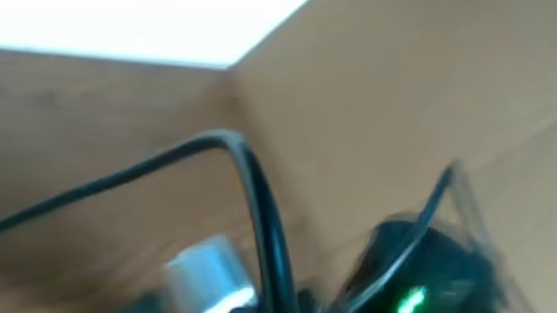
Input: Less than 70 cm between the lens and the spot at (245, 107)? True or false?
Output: false
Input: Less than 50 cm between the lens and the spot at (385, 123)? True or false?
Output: false
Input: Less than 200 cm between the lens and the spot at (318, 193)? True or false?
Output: true
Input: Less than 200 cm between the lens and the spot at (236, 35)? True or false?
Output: true
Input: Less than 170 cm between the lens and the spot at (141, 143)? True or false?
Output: true
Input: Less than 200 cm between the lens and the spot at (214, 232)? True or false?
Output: true
